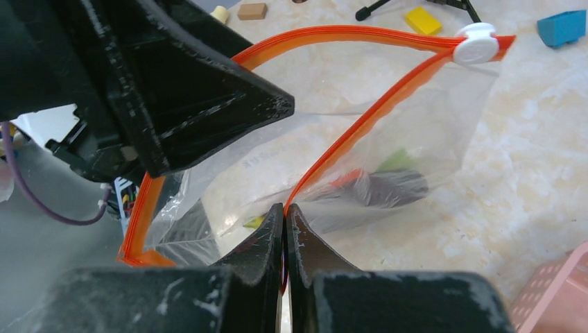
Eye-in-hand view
Camera-to-pixel column 542, row 92 range?
[A] 111.7 centimeters
[B] 62.1 centimeters
[C] 34.5 centimeters
[D] 200.9 centimeters
Answer: [C]
depth from camera for the white slider near column 475, row 43
[A] 12.0 centimeters
[B] 7.6 centimeters
Answer: [A]
What depth does the camera see pixel column 499, row 234 at?
[A] 30.9 centimeters
[B] 61.1 centimeters
[C] 121.0 centimeters
Answer: [A]
Identify the one closer to the camera: pixel column 57, row 62 or pixel column 249, row 253.
[A] pixel column 57, row 62
[B] pixel column 249, row 253
Answer: [B]
Give the depth of pixel column 313, row 263 relative to the camera.
[A] 11.0 centimeters
[B] 7.8 centimeters
Answer: [B]
In this image, which is closer: pixel column 475, row 266 or pixel column 249, row 166?
[A] pixel column 249, row 166
[B] pixel column 475, row 266
Answer: [B]
